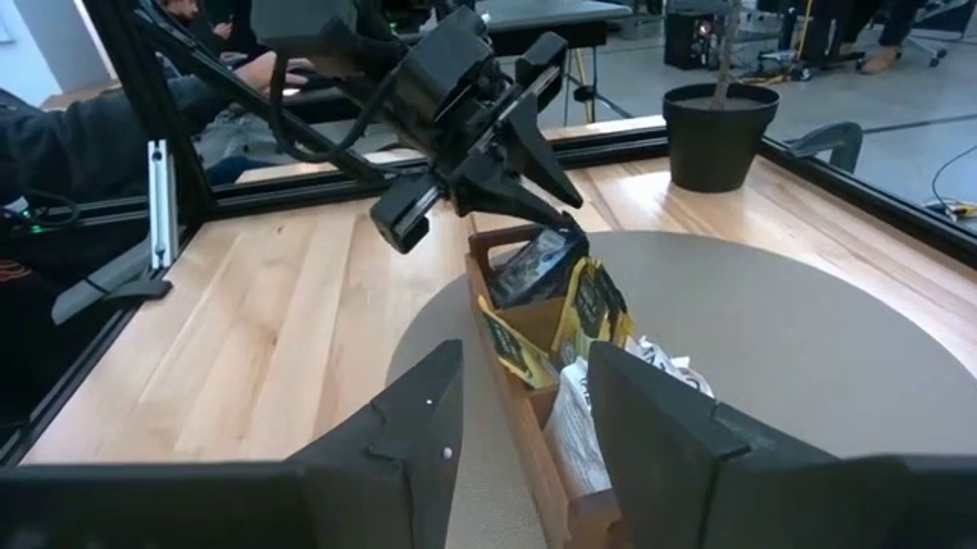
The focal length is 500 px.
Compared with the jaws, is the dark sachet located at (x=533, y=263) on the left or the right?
Right
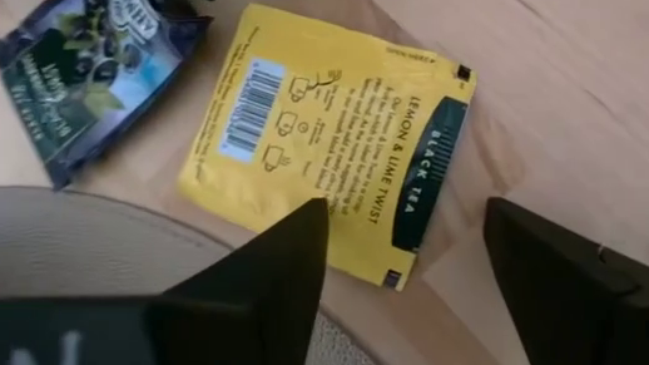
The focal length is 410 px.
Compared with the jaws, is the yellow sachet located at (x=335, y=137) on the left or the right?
Left
